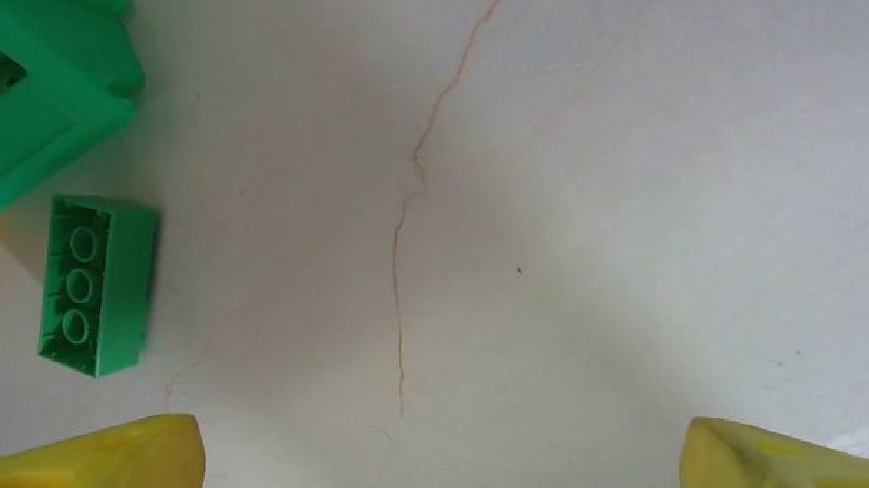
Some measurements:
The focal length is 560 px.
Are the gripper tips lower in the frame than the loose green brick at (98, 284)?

yes

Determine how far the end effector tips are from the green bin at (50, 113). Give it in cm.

17.6

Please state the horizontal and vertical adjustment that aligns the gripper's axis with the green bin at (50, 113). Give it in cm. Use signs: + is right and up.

(-13.1, 2.7)

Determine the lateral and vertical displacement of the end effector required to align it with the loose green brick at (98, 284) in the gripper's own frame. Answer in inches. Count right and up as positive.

(-5.1, -1.4)

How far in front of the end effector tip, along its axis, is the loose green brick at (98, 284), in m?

0.111

